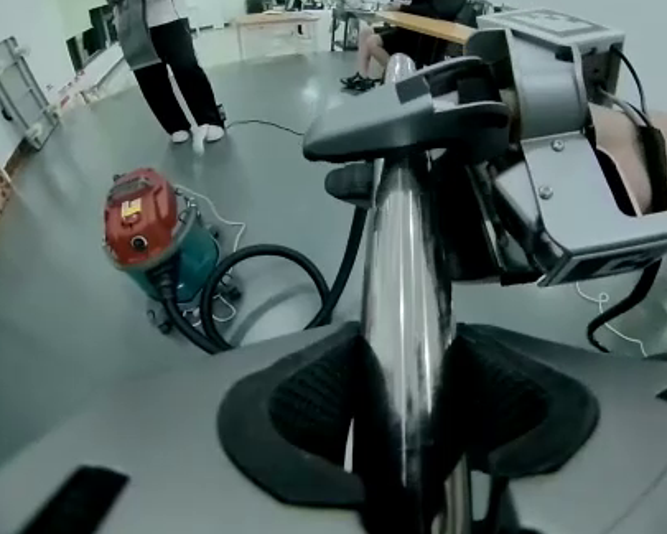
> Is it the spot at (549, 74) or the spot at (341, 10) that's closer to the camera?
Between the spot at (549, 74) and the spot at (341, 10), the one closer to the camera is the spot at (549, 74).
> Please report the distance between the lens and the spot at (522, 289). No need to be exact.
Relative to the camera, the spot at (522, 289) sits at a depth of 92 centimetres.
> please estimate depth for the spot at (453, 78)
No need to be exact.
The camera is separated from the spot at (453, 78) by 9 centimetres.
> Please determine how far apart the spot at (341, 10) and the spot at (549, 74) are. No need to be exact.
The distance separating the spot at (341, 10) and the spot at (549, 74) is roughly 415 centimetres.
